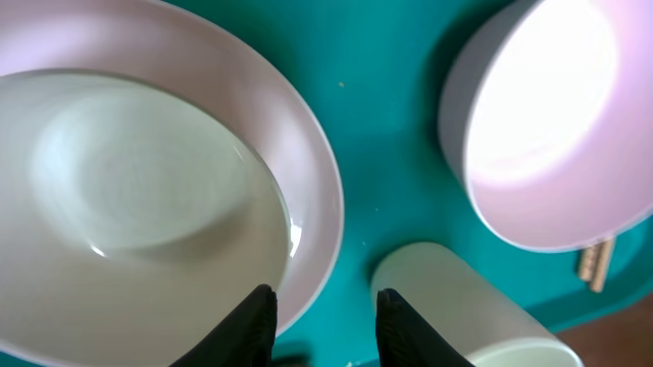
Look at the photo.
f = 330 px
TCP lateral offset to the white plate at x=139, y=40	left 7.3 centimetres
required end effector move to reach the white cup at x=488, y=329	right 6.4 centimetres, down 3.6 centimetres and forward 2.0 centimetres
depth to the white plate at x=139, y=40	12.9 centimetres
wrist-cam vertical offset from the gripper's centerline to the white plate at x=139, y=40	up 6.6 centimetres
